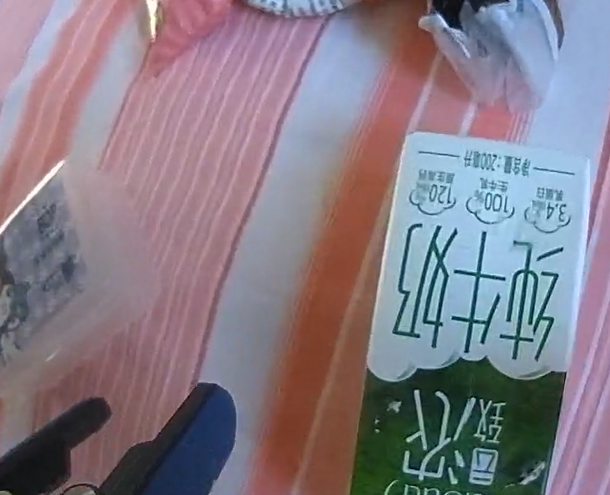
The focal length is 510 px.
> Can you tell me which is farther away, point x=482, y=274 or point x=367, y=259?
point x=367, y=259
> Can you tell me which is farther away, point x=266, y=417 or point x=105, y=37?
point x=105, y=37
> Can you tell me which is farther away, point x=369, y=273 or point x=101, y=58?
point x=101, y=58
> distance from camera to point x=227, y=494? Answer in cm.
15.9
